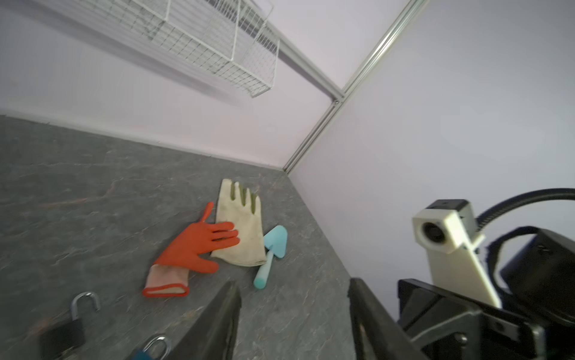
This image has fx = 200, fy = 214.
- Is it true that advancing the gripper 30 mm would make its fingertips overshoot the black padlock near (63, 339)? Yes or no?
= no
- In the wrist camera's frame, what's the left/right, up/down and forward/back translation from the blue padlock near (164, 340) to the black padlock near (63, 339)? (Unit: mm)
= 82 to the left, then 44 up, then 57 back
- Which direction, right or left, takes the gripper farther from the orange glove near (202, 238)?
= right
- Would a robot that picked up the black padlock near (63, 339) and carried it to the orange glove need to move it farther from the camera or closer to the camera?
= farther
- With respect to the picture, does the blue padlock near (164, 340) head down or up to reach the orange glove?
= up
